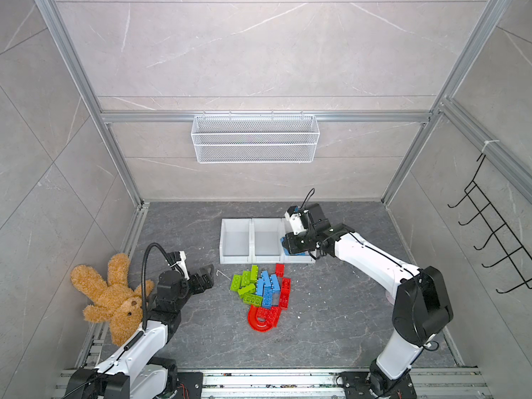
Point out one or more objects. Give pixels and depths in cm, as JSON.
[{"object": "long red lego brick", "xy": [286, 286], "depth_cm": 92.0}, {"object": "small red lego brick", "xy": [280, 268], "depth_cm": 98.3}, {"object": "red arch lego piece", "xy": [264, 327], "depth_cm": 86.2}, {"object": "red lego brick on arch", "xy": [272, 315], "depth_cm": 85.7}, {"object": "brown teddy bear", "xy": [118, 305], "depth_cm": 82.3}, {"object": "green lego brick", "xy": [236, 279], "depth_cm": 97.0}]
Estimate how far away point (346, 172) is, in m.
1.151
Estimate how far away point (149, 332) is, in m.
0.569
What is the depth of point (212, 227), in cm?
113.7
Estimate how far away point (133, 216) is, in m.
1.249
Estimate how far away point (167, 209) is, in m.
1.205
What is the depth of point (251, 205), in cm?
122.1
